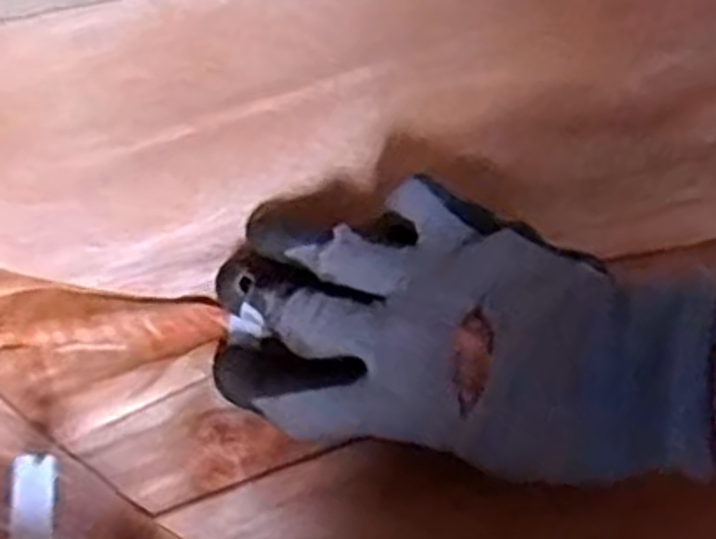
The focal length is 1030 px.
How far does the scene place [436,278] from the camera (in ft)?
1.157

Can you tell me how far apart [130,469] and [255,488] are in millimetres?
48

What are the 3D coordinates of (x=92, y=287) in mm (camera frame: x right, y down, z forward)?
(-106, 7, 417)

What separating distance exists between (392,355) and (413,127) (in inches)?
4.77

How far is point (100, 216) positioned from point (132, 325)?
0.159ft

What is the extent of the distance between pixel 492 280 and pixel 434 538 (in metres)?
0.103

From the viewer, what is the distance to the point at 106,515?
38.6cm

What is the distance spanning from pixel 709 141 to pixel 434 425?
174mm

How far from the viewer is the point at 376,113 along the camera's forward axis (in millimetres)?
436

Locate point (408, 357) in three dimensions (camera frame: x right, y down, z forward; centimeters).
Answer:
(1.7, 2.9, 34.6)

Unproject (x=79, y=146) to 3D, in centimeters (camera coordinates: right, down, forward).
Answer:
(-11.6, -5.1, 43.7)

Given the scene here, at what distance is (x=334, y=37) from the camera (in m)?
0.449

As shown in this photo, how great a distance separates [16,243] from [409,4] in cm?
19.5

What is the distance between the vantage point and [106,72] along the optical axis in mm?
448

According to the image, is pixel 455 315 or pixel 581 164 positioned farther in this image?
pixel 581 164

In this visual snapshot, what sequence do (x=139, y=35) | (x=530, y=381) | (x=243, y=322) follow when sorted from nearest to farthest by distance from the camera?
(x=530, y=381), (x=243, y=322), (x=139, y=35)

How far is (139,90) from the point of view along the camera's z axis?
44.4 centimetres

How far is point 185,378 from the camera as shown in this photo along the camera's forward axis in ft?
1.330

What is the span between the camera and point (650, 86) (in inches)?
17.01

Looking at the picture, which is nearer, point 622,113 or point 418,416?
point 418,416

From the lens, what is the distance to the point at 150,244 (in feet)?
1.381

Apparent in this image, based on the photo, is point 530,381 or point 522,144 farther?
point 522,144

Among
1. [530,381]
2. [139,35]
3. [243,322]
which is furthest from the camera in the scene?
[139,35]
